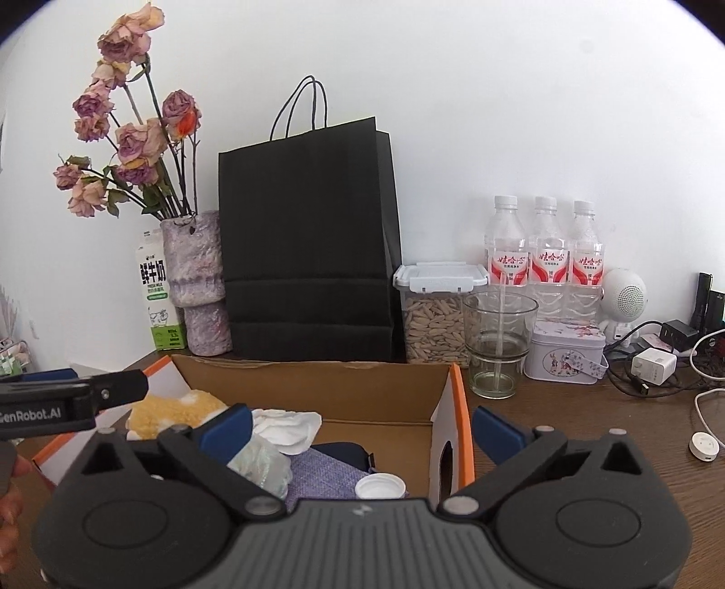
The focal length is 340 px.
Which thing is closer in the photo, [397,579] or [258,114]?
[397,579]

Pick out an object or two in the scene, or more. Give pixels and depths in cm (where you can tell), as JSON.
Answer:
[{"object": "lilac woven fabric", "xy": [326, 480], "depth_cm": 21.7}, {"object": "brown wooden table", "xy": [566, 407], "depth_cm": 32.3}, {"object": "white padded cloth", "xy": [285, 426], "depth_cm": 22.1}, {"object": "clear drinking glass", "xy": [498, 340]}, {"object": "white round cap", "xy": [379, 487], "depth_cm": 19.1}]

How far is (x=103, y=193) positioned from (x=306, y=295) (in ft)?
1.324

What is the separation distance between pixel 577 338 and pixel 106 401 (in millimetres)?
453

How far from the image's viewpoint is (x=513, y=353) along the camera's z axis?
0.341 metres

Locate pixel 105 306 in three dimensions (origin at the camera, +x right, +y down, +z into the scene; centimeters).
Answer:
(-73.1, -5.9, 74.9)

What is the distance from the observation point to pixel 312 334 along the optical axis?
46.8cm

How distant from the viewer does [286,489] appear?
0.659 feet

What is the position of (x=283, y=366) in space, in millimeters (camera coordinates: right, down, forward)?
(-81, 40, 334)

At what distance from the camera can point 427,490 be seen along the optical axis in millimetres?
246

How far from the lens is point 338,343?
46.1 cm

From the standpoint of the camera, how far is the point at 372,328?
0.440 m

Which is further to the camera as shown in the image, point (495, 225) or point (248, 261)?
point (248, 261)

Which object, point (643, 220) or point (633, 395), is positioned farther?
point (643, 220)

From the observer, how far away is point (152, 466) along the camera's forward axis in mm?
71

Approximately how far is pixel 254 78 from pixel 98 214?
56.8cm

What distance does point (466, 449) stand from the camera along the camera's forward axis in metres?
0.190

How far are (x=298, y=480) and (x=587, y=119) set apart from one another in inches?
23.62
